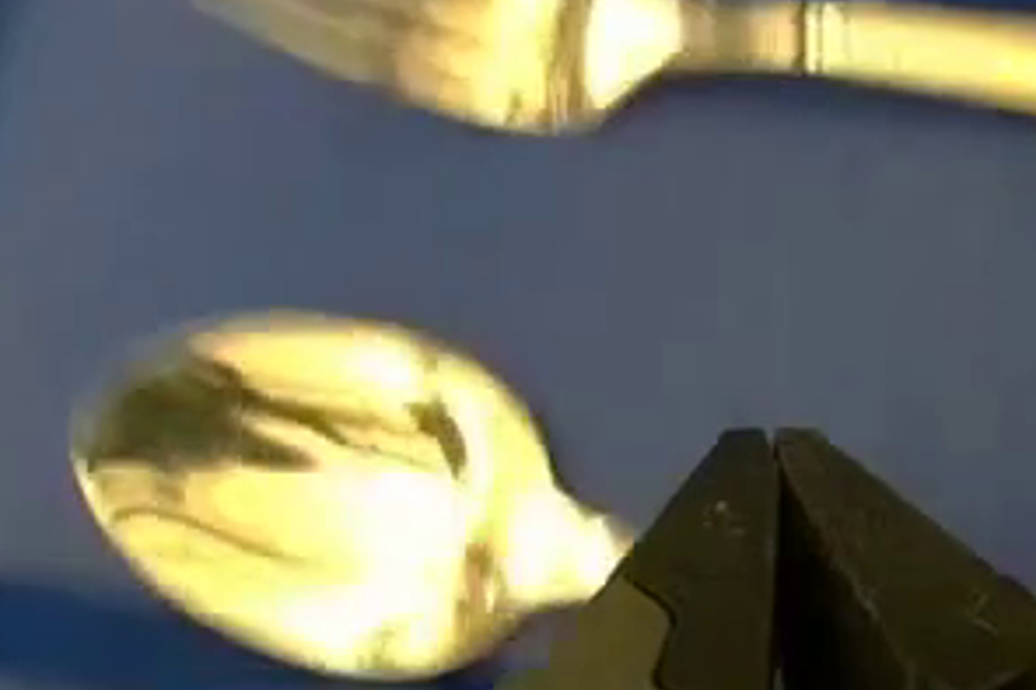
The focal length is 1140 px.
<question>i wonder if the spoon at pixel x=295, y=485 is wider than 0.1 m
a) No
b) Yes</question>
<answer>a</answer>
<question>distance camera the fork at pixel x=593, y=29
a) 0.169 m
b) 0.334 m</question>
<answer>a</answer>
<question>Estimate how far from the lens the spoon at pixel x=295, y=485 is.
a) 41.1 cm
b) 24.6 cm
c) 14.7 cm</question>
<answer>c</answer>
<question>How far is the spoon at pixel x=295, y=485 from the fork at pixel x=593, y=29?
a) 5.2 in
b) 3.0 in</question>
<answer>b</answer>
